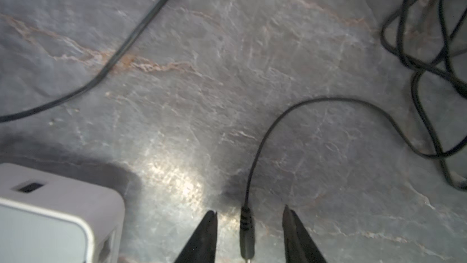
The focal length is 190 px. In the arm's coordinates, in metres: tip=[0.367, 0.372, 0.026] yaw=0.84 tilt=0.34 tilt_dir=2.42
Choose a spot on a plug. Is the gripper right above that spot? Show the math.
Plug: pixel (247, 239)
Where the gripper would land: (248, 209)
Gap right in the picture: about -0.001 m
Gap up in the picture: about -0.017 m
Picture right, in the arm's axes = (cos(yaw), sin(yaw)) = (cos(0.84), sin(0.84)) = (0.667, 0.745)
Picture up, in the arm's axes = (-sin(yaw), cos(yaw)) = (-0.745, 0.667)
Move = gap right * picture right + gap up * picture up = -0.001 * (0.667, 0.745) + (-0.017) * (-0.745, 0.667) = (0.012, -0.012) m
Target = tip + move = (0.367, 0.372) + (0.012, -0.012) = (0.379, 0.360) m
Distance to move = sqrt(0.012^2 + (-0.012)^2) = 0.017 m
Lined up (within 0.02 m)? 0.017 < 0.02, so yes
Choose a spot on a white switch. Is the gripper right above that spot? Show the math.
White switch: pixel (35, 229)
Where the gripper would land: (248, 209)
Gap right in the picture: about -0.094 m
Gap up in the picture: about 0.003 m
Picture right, in the arm's axes = (cos(yaw), sin(yaw)) = (cos(0.84), sin(0.84)) = (0.667, 0.745)
Picture up, in the arm's axes = (-sin(yaw), cos(yaw)) = (-0.745, 0.667)
Move = gap right * picture right + gap up * picture up = -0.094 * (0.667, 0.745) + 0.003 * (-0.745, 0.667) = (-0.065, -0.068) m
Target = tip + move = (0.367, 0.372) + (-0.065, -0.068) = (0.302, 0.304) m
Distance to move = sqrt((-0.065)^2 + (-0.068)^2) = 0.094 m
Lined up (within 0.02 m)? 0.094 >= 0.02, so no
